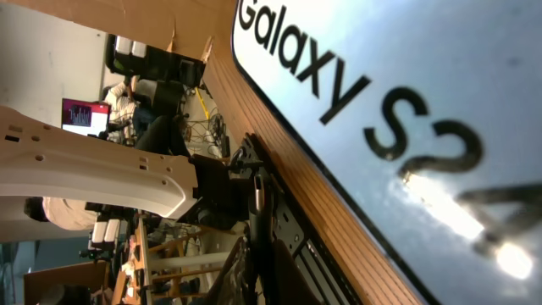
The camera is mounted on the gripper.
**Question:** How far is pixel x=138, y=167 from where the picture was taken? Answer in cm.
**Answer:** It's 28.8 cm away.

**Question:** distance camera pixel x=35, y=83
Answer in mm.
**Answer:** Close to 3779 mm.

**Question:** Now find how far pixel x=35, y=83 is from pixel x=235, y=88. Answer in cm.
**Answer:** Around 451.2 cm.

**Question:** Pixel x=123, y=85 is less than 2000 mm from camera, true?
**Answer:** No

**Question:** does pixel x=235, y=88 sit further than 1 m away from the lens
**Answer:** No

